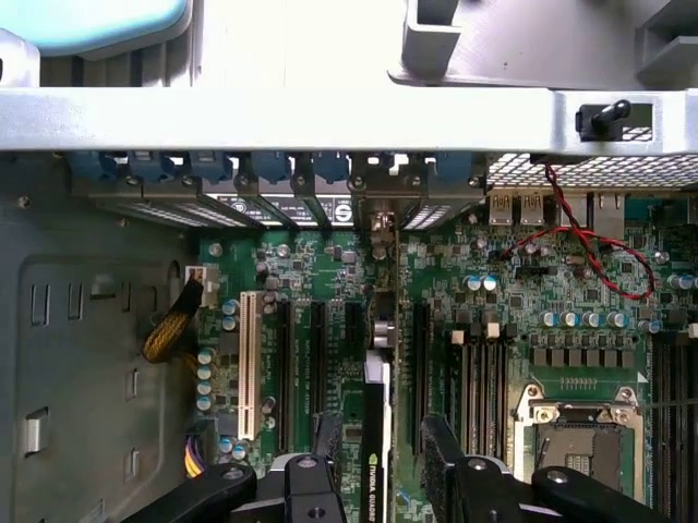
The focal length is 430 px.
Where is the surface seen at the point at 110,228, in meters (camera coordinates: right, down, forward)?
(-0.102, -0.016, 0.183)

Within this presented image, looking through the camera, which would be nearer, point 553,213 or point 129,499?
point 129,499

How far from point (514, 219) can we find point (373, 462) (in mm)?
156

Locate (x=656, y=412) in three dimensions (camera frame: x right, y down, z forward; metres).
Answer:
(0.184, 0.087, 0.254)

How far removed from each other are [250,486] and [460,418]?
19.2cm

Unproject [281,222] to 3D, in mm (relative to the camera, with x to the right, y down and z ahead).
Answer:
(-38, -25, 246)

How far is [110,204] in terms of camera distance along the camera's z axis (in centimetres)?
16.7

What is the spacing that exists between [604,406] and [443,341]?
0.101 metres

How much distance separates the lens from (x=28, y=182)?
0.137 meters

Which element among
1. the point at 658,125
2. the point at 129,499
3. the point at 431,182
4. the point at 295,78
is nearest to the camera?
the point at 658,125

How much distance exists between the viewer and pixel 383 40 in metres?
0.283

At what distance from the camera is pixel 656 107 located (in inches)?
4.34

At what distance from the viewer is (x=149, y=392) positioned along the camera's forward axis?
22.0 centimetres

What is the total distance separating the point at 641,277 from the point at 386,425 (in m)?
0.187

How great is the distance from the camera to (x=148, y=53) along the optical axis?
287mm

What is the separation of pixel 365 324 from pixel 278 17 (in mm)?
211

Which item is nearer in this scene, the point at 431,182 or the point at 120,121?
the point at 120,121

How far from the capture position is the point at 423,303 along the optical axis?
255 millimetres

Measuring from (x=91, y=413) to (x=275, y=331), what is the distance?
0.110 meters

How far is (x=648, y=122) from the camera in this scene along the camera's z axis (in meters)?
0.110

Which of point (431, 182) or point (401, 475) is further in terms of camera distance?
point (401, 475)

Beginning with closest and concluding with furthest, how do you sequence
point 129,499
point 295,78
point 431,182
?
1. point 431,182
2. point 129,499
3. point 295,78

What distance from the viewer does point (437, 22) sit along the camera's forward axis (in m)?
0.253
